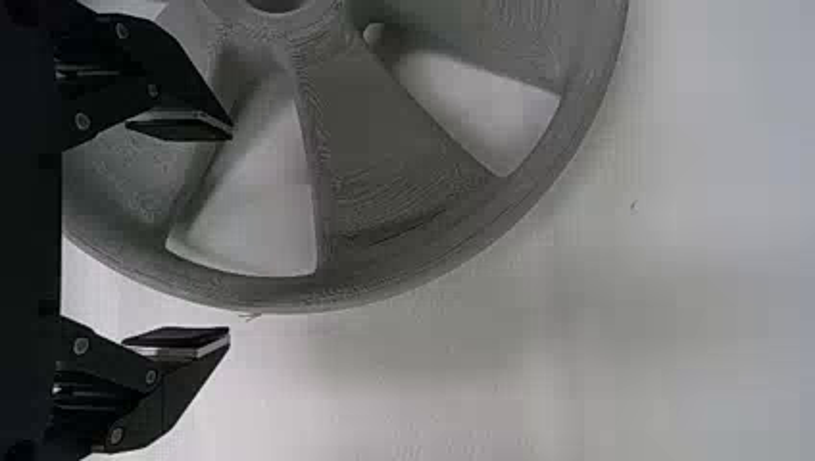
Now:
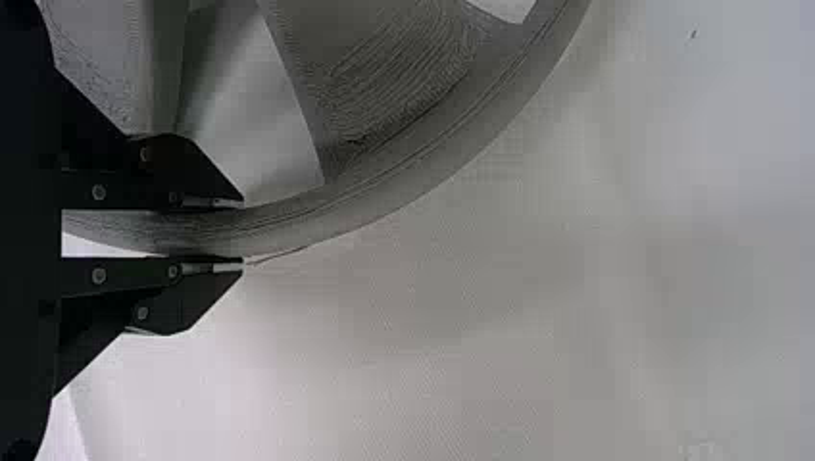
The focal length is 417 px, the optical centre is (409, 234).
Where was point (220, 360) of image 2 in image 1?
[206, 397]
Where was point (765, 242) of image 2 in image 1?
[656, 377]
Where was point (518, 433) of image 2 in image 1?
out of view
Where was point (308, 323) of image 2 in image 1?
[288, 379]
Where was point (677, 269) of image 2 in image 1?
[587, 387]
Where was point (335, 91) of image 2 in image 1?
[343, 198]
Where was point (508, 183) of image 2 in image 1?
[469, 294]
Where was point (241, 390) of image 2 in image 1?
[220, 426]
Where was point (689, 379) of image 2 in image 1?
out of view
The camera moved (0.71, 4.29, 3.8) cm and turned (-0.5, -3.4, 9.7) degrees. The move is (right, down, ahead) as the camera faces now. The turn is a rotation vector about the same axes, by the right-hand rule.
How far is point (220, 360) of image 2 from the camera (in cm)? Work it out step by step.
In image 1: (206, 397)
Lens distortion: small
Corrected for the turn = (206, 397) rotated by (0.5, 3.4, -9.7) degrees = (265, 418)
Disparity in y = 418 − 360 = 58 px
Pixels from centre = 418 − 234 = 184 px
Depth = (focal length × move down − pixels from centre × move ahead) ÷ disparity = (417 × 4.29 − 184 × 3.8) ÷ 58 = (1788.93 − 699.2) ÷ 58 = 1089.73 ÷ 58 = 18.8 cm
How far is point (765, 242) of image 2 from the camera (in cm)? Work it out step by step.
In image 1: (656, 377)
Lens distortion: small
Corrected for the turn = (656, 377) rotated by (0.5, 3.4, -9.7) degrees = (711, 331)
Disparity in y = 331 − 242 = 89 px
Pixels from centre = 331 − 234 = 97 px
Depth = (focal length × move down − pixels from centre × move ahead) ÷ disparity = (417 × 4.29 − 97 × 3.8) ÷ 89 = (1788.93 − 368.6) ÷ 89 = 1420.33 ÷ 89 = 16.0 cm
